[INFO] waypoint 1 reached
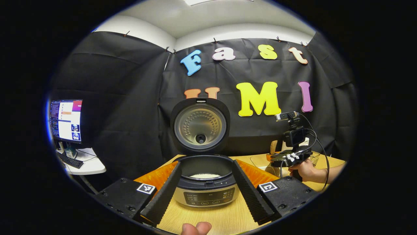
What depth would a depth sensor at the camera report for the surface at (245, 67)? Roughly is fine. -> 733 mm
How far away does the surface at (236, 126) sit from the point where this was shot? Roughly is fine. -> 749 mm
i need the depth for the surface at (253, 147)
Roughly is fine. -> 715 mm
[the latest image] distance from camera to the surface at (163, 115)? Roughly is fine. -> 897 mm
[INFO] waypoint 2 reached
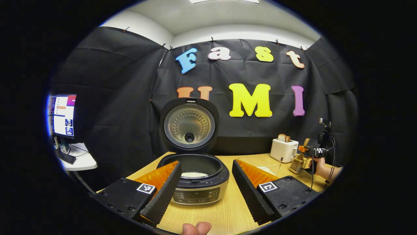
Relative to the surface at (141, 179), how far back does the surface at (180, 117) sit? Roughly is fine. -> 291 mm
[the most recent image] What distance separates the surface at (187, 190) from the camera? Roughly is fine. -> 175 mm
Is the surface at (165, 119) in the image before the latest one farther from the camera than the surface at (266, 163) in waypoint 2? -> yes
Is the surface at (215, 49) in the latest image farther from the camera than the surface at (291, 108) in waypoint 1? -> yes
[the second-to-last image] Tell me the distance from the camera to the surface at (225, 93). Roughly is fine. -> 796 mm
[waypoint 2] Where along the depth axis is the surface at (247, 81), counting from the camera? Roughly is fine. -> 734 mm
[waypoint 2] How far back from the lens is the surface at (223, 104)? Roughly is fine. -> 786 mm
